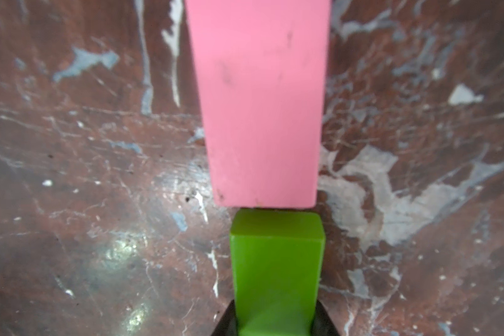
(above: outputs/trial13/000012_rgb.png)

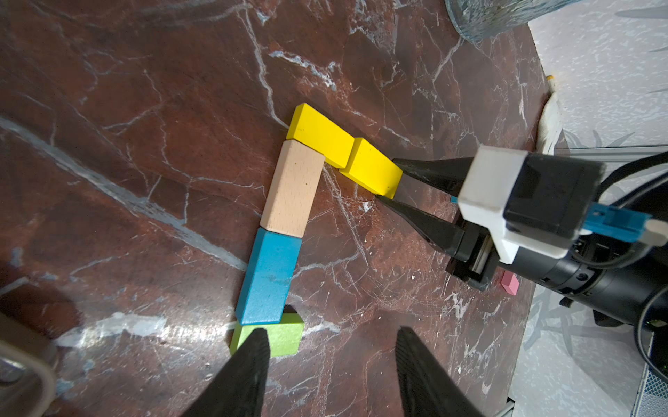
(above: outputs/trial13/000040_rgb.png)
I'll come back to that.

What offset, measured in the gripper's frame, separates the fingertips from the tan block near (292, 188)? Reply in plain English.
1.1 inches to the left, 1.1 inches up and 3.4 inches forward in the hand's frame.
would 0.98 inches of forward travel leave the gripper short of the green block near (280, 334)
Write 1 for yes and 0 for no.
1
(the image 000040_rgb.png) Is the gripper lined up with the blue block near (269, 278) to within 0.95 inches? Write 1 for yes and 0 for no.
0
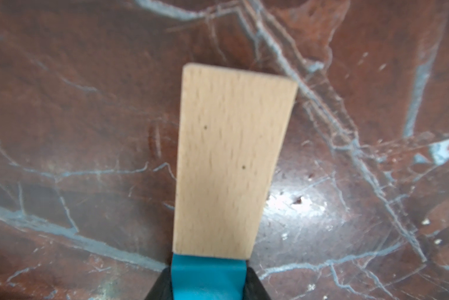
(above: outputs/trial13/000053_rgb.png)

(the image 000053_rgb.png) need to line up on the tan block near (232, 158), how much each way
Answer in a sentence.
Move 0.3 inches to the right and 2.5 inches up to align with the tan block near (232, 158).
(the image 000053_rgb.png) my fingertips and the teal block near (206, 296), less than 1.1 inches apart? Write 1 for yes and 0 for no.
1
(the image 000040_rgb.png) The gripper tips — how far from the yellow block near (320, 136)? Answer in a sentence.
I'd put it at 4.9 inches.
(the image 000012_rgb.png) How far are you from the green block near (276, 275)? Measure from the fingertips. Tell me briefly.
1.3 inches away.
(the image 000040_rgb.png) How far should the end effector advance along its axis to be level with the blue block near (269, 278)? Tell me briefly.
2.3 inches forward.
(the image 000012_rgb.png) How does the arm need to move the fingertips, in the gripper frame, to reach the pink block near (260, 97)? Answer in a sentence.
Travel 0.1 inches to the left, 3.3 inches up and 0.5 inches back.
